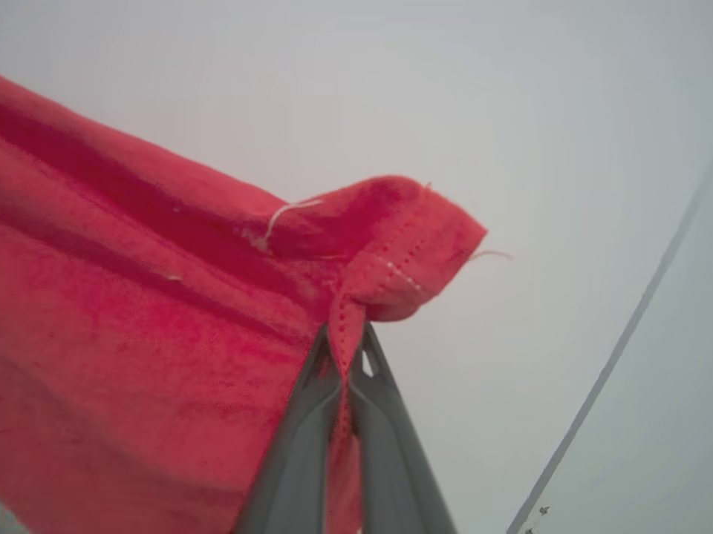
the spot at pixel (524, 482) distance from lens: 40.1 cm
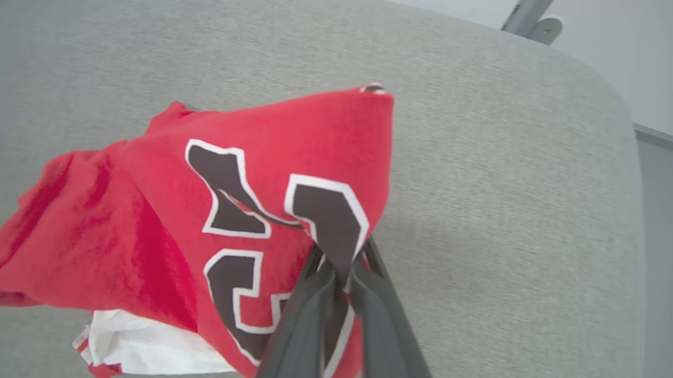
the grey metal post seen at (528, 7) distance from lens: 42.8 cm
